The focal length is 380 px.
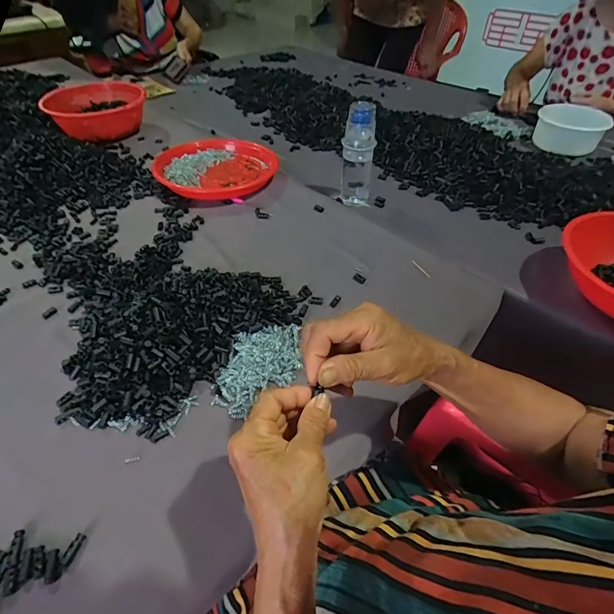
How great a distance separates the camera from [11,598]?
0.310 m

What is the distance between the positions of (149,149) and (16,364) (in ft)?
2.095

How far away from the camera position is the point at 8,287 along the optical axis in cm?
56.2

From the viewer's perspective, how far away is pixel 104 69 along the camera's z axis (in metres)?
1.407

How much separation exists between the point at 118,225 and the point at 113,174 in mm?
173

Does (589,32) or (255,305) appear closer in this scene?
(255,305)

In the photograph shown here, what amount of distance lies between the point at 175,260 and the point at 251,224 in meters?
0.158

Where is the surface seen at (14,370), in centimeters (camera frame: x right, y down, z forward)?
(-35.4, 7.7, 45.7)

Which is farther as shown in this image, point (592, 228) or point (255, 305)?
point (592, 228)

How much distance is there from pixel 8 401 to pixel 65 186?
48.6 cm

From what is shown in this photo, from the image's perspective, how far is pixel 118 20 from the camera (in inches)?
49.40

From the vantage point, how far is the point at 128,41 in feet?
4.493

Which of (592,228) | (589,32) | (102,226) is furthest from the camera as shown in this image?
(589,32)

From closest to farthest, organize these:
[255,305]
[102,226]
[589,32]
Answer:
[255,305]
[102,226]
[589,32]

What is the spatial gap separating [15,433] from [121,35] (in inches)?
58.39

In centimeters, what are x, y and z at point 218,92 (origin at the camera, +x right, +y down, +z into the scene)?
(-30.4, -73.8, 129.4)

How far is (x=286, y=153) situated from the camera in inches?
37.84

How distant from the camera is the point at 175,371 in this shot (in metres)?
0.452

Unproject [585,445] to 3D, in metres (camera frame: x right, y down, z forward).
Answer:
(0.243, 0.121, 0.329)

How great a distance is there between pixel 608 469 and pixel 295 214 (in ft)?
1.919

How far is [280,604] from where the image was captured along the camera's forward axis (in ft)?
0.686

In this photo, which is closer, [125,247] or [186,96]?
[125,247]

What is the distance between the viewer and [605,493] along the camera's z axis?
0.860ft
